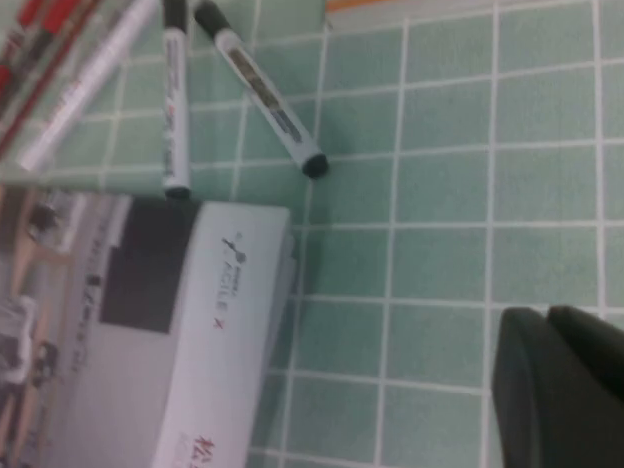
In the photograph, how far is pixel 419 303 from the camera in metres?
0.295

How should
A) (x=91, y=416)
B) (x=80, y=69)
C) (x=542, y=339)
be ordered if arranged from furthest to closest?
(x=80, y=69)
(x=91, y=416)
(x=542, y=339)

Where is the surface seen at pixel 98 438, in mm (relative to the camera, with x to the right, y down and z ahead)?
(-114, 109, 321)

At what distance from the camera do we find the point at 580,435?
7.1 cm

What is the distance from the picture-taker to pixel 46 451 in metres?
0.332

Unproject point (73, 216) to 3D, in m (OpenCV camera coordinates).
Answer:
(-0.145, -0.011, 0.367)

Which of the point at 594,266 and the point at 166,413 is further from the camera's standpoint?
the point at 166,413

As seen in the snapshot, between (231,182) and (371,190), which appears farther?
(231,182)

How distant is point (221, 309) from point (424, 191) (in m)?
0.121

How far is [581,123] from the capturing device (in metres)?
0.292

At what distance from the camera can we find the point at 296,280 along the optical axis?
32.1cm

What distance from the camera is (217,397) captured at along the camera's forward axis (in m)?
0.304

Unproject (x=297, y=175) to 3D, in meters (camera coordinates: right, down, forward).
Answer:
(-0.008, -0.033, 0.338)

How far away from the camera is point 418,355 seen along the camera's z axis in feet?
0.949

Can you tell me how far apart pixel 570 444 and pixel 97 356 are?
307mm

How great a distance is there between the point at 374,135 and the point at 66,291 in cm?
19.9

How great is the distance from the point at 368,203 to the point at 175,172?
0.381ft

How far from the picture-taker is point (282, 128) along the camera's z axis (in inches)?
13.11

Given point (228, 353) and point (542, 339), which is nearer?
point (542, 339)

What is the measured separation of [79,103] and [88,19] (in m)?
0.072

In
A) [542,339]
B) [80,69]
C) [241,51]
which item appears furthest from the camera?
[80,69]

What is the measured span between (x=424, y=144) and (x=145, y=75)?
7.69 inches

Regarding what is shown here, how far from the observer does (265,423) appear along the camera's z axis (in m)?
0.307
